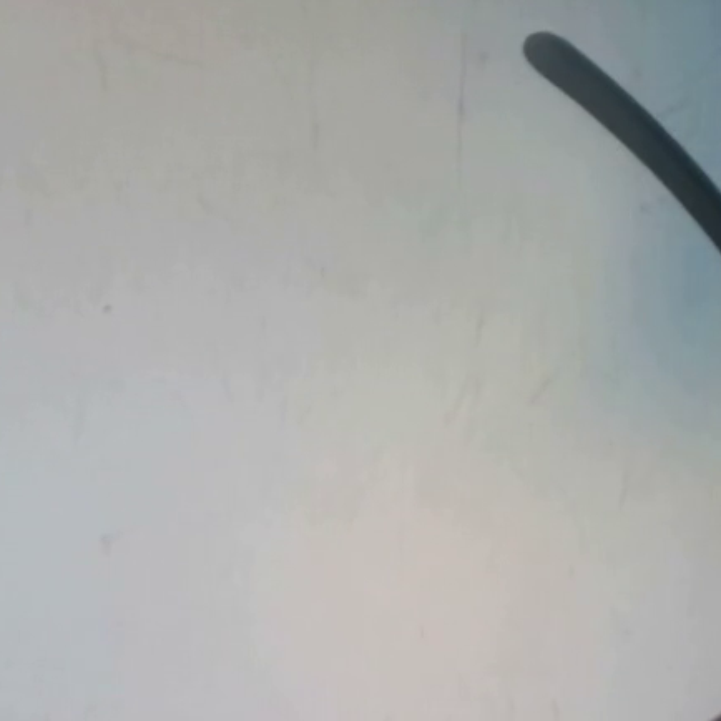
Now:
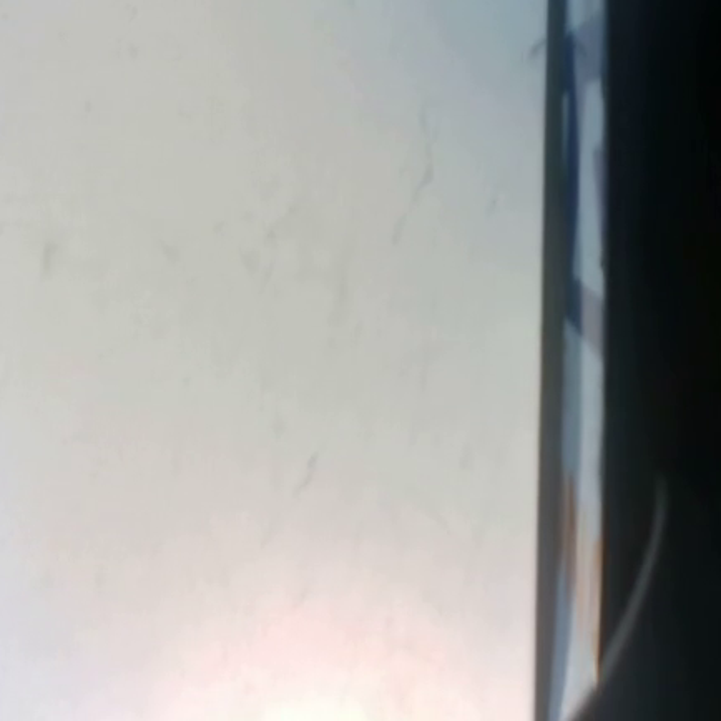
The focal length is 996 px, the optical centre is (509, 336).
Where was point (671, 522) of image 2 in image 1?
on the gripper
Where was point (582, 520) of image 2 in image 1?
out of view
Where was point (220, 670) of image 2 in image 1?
out of view
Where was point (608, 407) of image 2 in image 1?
out of view
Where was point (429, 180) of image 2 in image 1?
out of view
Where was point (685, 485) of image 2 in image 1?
on the gripper
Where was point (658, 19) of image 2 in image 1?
out of view
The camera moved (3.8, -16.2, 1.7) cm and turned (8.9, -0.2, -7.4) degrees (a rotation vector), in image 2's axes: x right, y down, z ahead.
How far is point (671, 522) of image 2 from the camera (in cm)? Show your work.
Same point in image 1: it moves with the camera, so can't triangulate
Depth: about 9.6 cm
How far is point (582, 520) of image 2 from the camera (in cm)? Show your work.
Same point in image 1: out of view, so can't triangulate
Depth: about 15.0 cm
